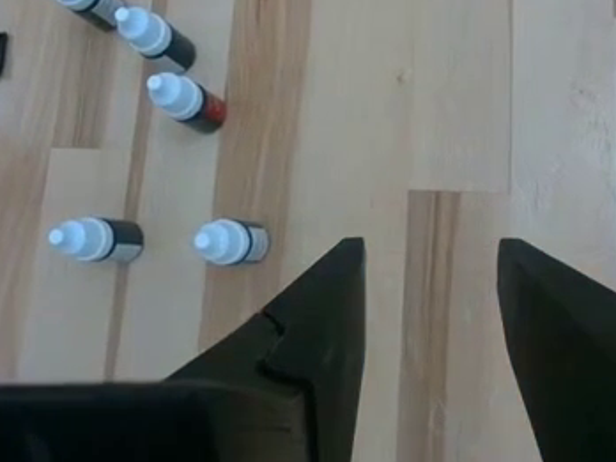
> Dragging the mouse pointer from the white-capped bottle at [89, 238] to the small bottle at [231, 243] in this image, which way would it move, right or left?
right
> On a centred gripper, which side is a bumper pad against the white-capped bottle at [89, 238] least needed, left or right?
right
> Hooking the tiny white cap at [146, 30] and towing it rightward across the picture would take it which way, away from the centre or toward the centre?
toward the centre
